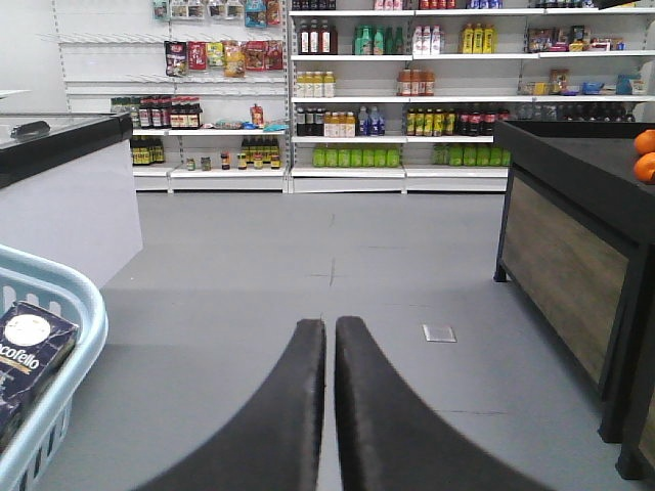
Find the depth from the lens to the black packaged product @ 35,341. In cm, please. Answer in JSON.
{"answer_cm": 30.0}
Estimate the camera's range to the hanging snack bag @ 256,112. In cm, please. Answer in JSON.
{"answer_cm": 408.5}
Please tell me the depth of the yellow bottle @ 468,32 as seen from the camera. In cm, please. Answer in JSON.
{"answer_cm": 372.0}
